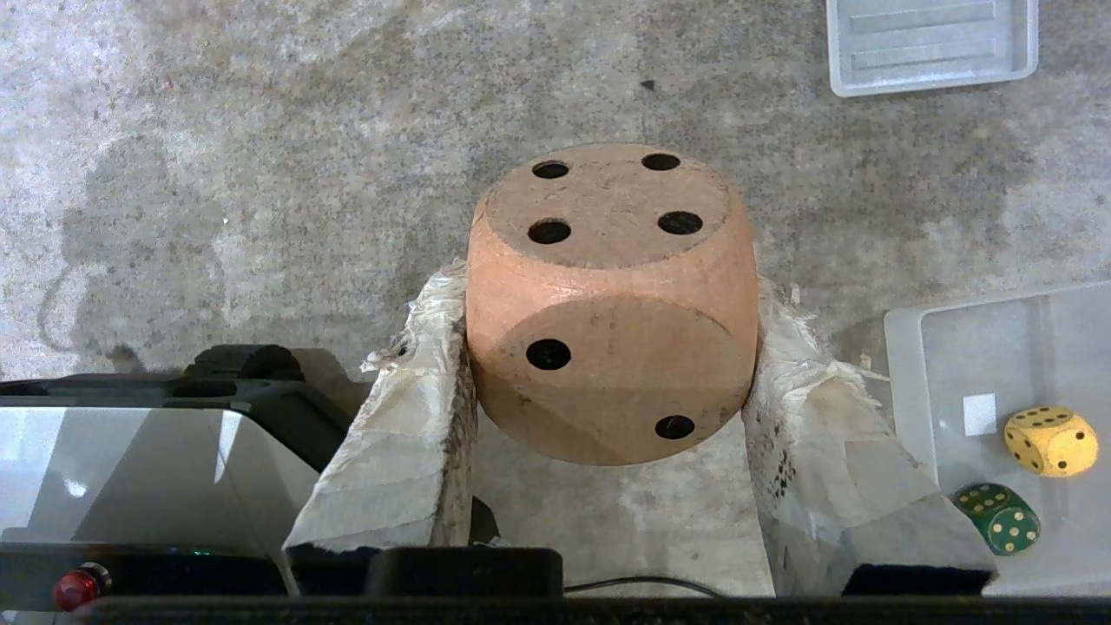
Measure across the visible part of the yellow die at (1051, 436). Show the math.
True size ≈ 6.8 cm
Opposite edges: (1051, 406), (1051, 477)
Size in pixels = 477 - 406 = 71 px
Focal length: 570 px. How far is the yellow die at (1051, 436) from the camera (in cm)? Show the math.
Depth = focal length × true size / size in pixels = 570 × 6.8 / 71 = 54.6 cm
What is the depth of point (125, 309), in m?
0.613
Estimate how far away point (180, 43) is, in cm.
57.5
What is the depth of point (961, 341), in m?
0.563
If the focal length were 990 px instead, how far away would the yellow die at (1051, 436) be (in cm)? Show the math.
Depth = focal length × true size / size in pixels = 990 × 6.8 / 71 = 94.8 cm
